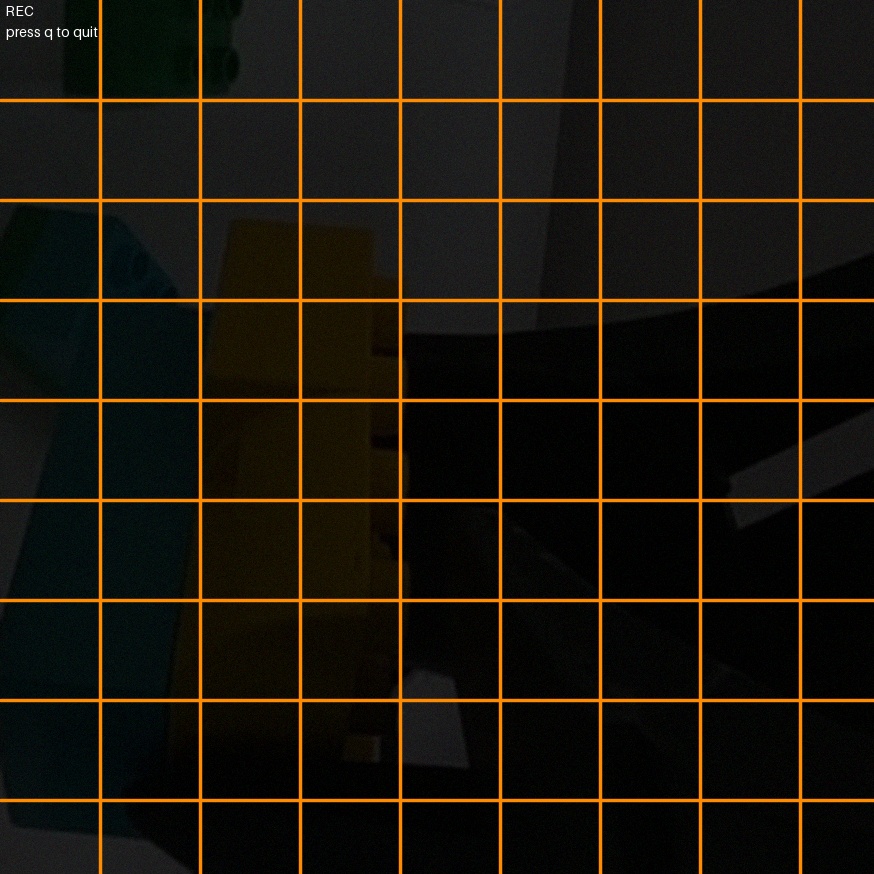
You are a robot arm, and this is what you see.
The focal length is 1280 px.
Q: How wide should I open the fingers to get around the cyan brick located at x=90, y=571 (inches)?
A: 0.7 inches
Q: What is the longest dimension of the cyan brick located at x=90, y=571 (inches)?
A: 2.7 inches
